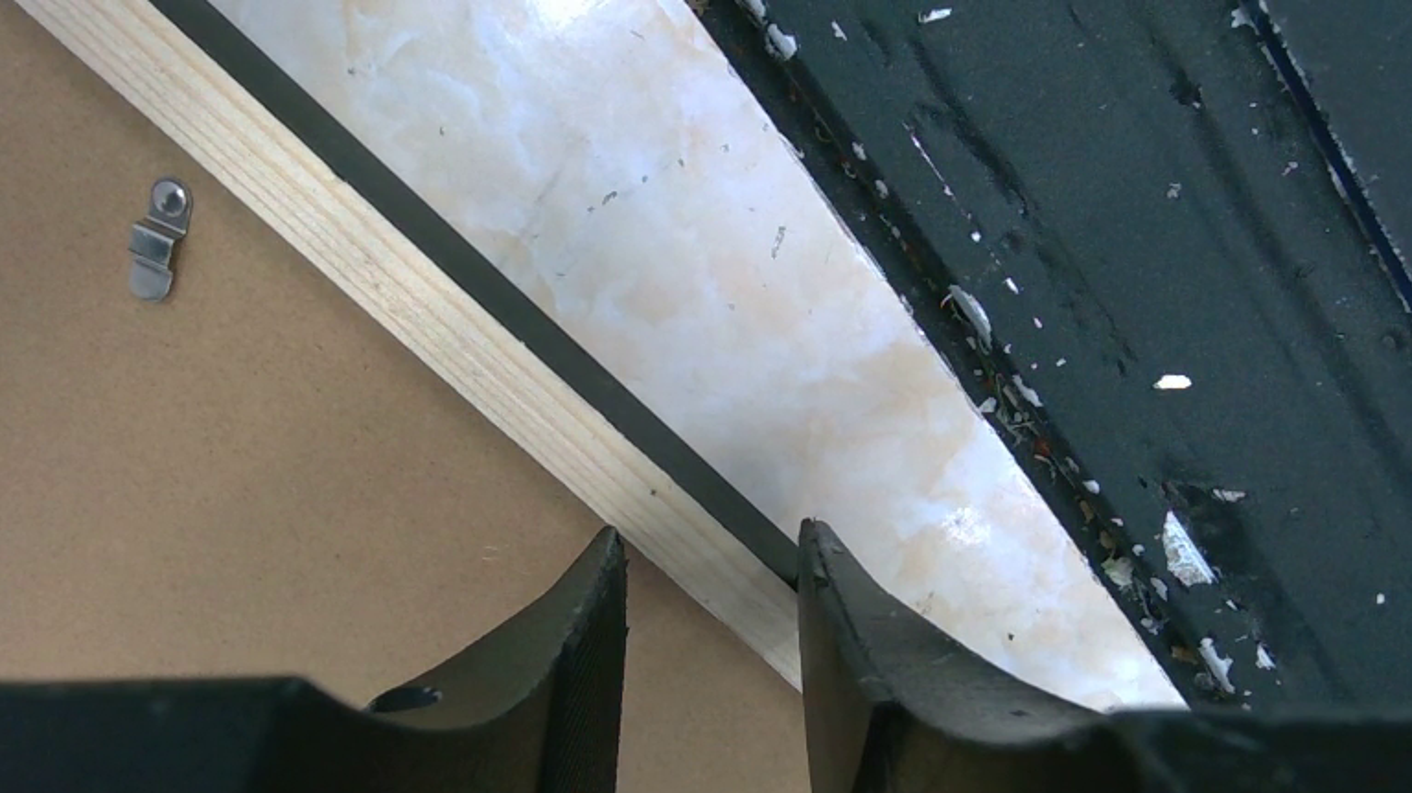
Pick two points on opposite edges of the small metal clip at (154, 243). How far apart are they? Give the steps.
True span ≈ 2.3 cm
Opposite edges: (139, 296), (173, 179)
Apparent span = sqrt((173 - 139)^2 + (296 - 179)^2) = 122 px
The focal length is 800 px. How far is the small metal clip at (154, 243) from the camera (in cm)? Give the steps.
Depth = focal length * true span / apparent span = 800 * 2.3 / 122 = 15.1 cm
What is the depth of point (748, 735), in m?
0.166
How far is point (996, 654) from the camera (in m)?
0.170
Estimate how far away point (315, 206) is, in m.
0.137
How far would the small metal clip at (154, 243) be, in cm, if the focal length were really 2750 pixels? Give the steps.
Depth = focal length * true span / apparent span = 2750 * 2.3 / 122 = 51.8 cm
